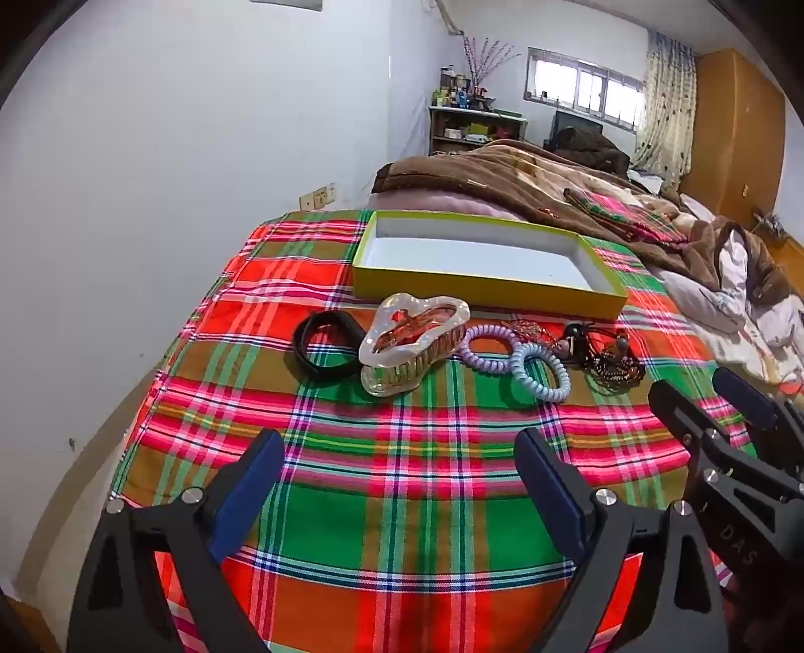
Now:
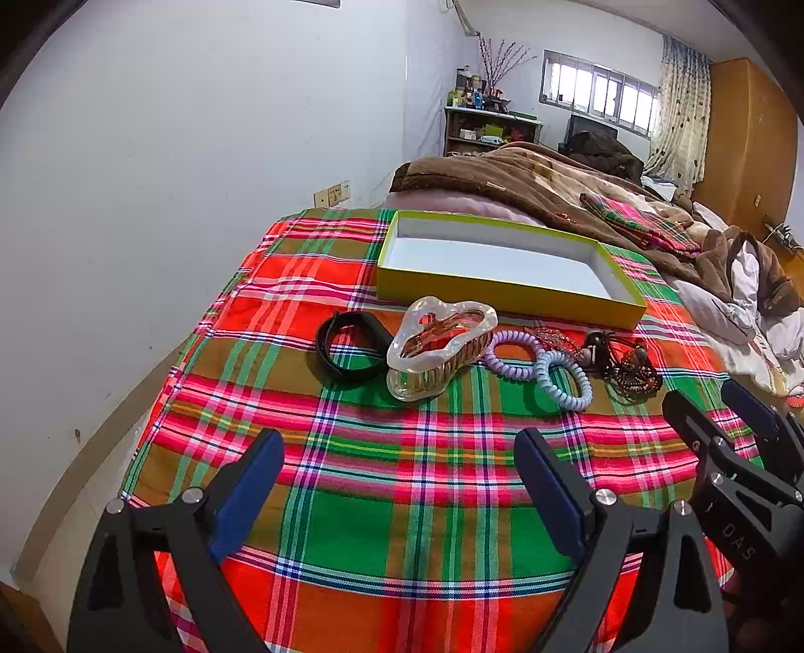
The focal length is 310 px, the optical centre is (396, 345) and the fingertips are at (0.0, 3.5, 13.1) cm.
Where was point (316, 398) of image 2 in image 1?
[293, 395]
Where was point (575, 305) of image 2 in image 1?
[554, 298]
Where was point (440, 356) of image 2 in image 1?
[411, 350]
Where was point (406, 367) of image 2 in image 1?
[377, 363]
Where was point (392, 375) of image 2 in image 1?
[365, 372]
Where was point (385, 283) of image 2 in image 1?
[362, 282]
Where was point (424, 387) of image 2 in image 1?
[397, 382]
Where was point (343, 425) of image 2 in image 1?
[320, 421]
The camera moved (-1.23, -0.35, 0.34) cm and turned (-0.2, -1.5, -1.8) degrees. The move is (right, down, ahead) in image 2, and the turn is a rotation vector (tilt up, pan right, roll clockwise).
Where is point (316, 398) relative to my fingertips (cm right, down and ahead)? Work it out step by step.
In image 1: (293, 395)
Lens distortion: too large to triangulate
Estimated depth ≈ 20.0 cm
Right of the camera ≈ -5.4 cm
Down from the camera ≈ 3.5 cm
Offset = (right, down, depth) − fingertips = (-5.4, 3.5, 20.0) − (0.0, 3.5, 13.1) = (-5.4, 0.0, 6.9) cm
Between the fingers? no
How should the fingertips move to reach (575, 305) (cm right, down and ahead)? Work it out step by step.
In image 1: (554, 298)
Lens distortion: too large to triangulate
Estimated depth ≈ 25.2 cm
Right of the camera ≈ 16.5 cm
Down from the camera ≈ -3.7 cm
Offset = (right, down, depth) − fingertips = (16.5, -3.7, 25.2) − (0.0, 3.5, 13.1) = (16.5, -7.2, 12.1) cm
Between the fingers? no
